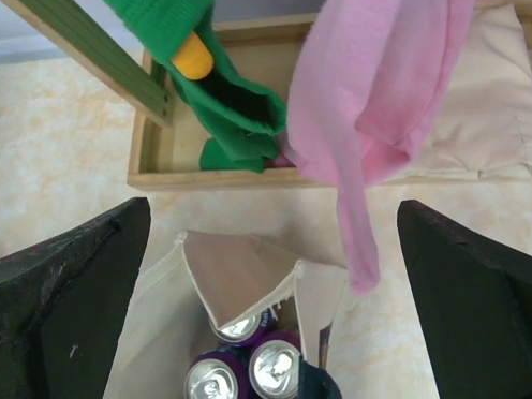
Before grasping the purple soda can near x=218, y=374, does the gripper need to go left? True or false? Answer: true
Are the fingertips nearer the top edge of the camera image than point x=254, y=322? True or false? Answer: true
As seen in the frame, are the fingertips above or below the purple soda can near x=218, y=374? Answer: above
